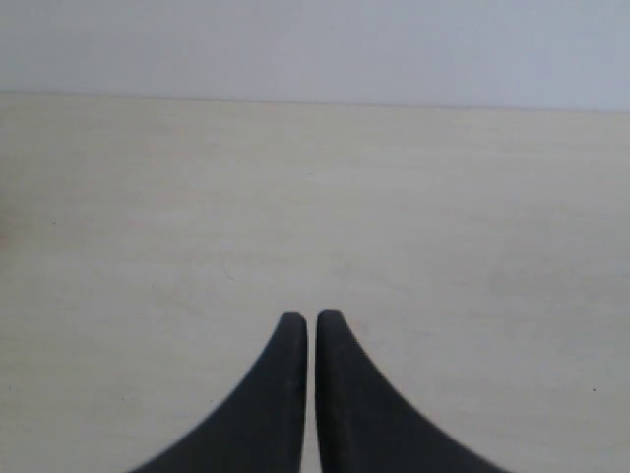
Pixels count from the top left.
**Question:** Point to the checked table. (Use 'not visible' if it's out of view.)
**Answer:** not visible

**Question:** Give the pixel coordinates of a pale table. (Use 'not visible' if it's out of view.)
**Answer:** (x=443, y=218)

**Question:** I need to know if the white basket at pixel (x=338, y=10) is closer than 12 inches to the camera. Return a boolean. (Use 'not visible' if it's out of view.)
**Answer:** not visible

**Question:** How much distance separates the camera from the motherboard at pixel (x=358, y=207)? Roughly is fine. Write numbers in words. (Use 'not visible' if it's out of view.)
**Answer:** not visible

